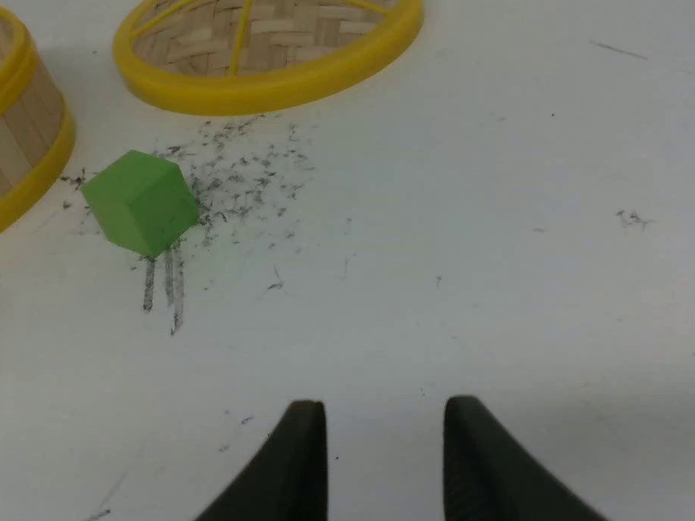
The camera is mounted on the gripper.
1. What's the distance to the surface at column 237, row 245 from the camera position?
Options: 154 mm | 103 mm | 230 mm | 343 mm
343 mm
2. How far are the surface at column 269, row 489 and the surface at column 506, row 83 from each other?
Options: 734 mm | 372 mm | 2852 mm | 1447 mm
372 mm
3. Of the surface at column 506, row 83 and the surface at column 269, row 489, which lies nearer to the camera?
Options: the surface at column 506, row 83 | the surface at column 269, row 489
the surface at column 269, row 489
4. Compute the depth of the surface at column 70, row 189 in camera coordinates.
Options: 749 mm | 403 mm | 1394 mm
403 mm
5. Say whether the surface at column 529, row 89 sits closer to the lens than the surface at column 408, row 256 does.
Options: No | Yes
No
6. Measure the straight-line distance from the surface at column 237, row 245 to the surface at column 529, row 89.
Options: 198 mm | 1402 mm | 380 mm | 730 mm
198 mm
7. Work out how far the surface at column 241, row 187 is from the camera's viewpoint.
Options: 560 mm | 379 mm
379 mm
